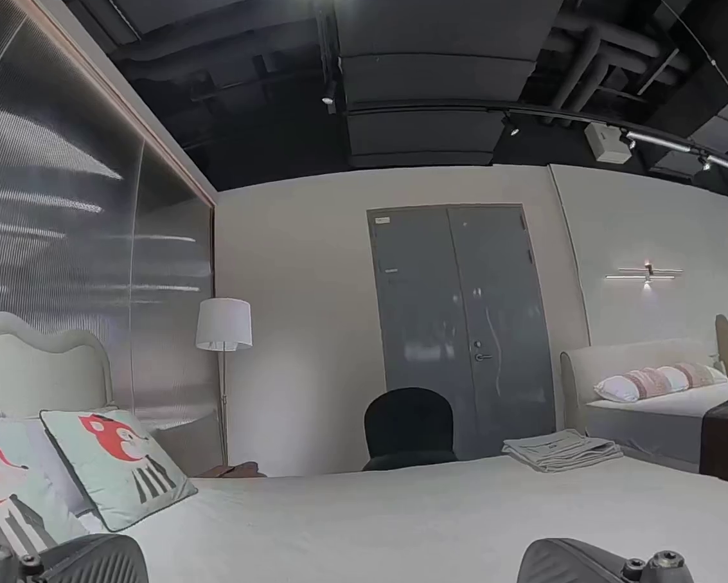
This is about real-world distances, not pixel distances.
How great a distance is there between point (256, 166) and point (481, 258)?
2.199m

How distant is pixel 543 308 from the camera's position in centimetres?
295.4

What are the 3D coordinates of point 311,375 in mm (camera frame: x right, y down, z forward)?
(-407, 646, 2747)

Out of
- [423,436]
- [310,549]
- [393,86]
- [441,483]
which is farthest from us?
[393,86]

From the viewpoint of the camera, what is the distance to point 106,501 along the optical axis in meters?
0.640

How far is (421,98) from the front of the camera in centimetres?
245.6

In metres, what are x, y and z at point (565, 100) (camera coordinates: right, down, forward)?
(2.104, -2.111, 3.231)

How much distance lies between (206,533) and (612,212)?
4108 millimetres

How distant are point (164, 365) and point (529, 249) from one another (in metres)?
3.023

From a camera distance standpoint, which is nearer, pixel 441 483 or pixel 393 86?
pixel 441 483

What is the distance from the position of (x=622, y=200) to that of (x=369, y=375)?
3218 mm

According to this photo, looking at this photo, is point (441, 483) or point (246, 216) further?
point (246, 216)

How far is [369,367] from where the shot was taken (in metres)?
2.792

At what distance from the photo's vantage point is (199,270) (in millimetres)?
2734

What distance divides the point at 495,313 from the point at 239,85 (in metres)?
3.121

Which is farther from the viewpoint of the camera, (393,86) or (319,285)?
(319,285)

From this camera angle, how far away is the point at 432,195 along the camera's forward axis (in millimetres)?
3199

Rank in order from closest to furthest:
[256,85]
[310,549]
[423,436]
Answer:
[310,549], [423,436], [256,85]

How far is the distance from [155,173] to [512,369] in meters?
3.060

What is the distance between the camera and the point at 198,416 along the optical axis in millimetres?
2223

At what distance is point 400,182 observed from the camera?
3.227 meters

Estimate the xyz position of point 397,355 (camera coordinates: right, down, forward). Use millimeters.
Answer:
(265, 499, 2829)

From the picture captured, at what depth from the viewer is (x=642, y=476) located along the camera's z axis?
678 mm
